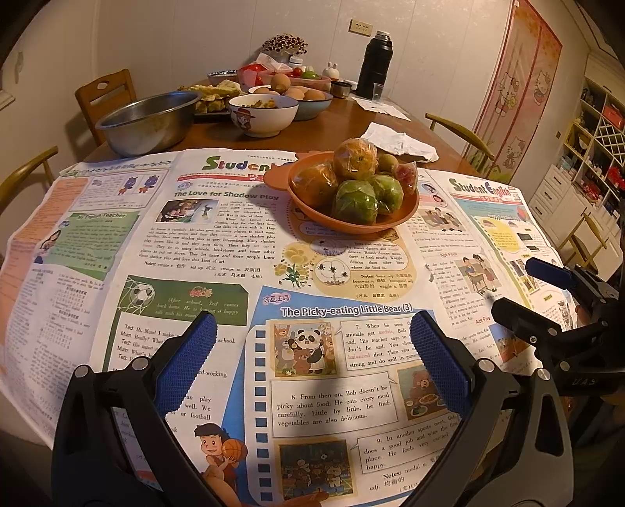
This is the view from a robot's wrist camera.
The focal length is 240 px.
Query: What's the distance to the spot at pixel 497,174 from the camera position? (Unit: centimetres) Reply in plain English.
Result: That's 164.9cm.
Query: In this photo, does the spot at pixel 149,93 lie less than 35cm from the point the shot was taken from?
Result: nope
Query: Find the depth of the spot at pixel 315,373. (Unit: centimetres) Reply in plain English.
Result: The camera is 13.2cm from the spot at pixel 315,373.
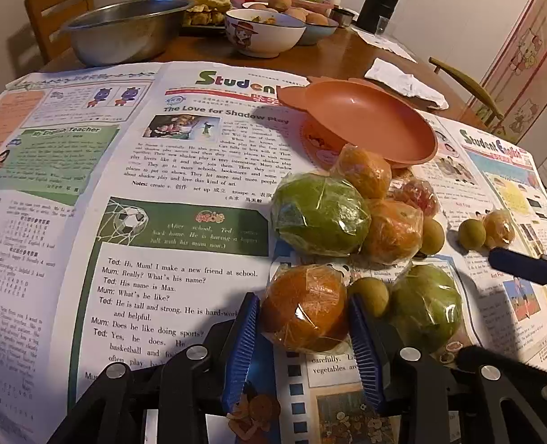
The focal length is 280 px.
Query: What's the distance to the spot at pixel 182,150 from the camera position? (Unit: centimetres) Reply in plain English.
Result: That's 19.2cm.
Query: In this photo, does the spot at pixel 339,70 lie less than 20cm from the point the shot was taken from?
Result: nope
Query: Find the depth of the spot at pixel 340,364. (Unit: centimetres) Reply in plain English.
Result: The camera is 12.3cm from the spot at pixel 340,364.
